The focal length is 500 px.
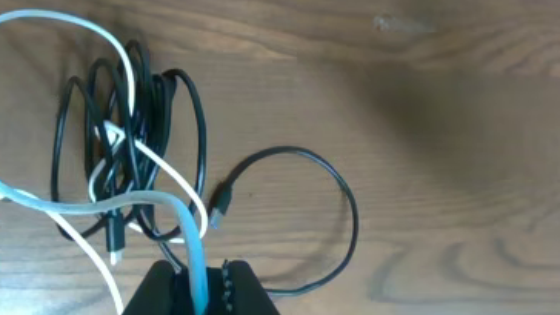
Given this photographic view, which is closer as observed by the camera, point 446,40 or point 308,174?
point 308,174

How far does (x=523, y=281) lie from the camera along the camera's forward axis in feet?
1.94

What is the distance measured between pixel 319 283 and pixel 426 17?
302 millimetres

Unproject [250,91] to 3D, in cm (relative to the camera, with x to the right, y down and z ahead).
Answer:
(-2.7, -5.7, 42.9)

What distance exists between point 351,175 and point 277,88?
0.356ft

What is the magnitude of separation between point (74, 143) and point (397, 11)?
0.35 m

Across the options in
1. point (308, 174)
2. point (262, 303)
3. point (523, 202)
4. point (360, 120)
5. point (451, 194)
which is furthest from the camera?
point (523, 202)

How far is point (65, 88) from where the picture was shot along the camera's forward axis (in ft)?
1.13

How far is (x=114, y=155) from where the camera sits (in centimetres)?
33.1

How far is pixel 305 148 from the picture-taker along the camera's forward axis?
17.92 inches

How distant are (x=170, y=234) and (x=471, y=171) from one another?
34.1 cm

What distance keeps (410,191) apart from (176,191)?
243 mm

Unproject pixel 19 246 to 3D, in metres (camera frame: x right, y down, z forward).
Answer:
(-0.178, 0.062, 0.324)

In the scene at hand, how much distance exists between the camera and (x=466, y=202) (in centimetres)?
55.8

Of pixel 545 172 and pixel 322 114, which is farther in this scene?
pixel 545 172

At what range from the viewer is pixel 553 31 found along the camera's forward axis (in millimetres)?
664

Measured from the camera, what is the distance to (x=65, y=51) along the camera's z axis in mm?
347

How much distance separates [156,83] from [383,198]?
0.25 meters

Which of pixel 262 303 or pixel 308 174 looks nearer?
pixel 262 303

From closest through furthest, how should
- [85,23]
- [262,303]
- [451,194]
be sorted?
[262,303] < [85,23] < [451,194]

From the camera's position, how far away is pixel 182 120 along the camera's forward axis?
39.4cm

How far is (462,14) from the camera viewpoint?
0.58m

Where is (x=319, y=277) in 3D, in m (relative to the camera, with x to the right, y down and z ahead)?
(0.032, 0.103, 0.454)
